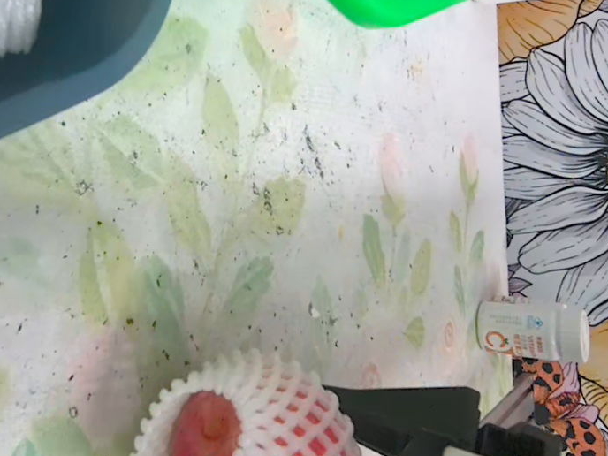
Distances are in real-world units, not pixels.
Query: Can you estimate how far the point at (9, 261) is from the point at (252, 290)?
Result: Somewhere around 12.9 cm.
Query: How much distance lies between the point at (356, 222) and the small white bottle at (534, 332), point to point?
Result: approx 25.7 cm
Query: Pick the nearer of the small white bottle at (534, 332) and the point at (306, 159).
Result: The point at (306, 159), by the look of it.
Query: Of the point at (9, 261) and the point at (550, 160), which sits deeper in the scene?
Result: The point at (550, 160) is further.
